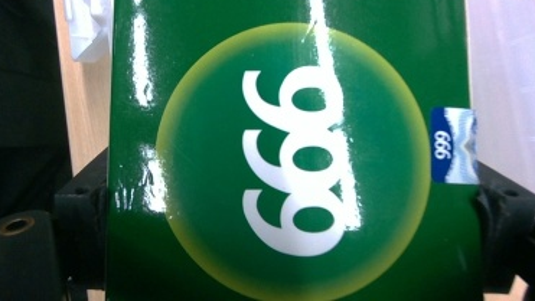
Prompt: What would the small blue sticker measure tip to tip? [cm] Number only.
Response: 1.5

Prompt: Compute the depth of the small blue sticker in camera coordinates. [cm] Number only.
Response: 6.3

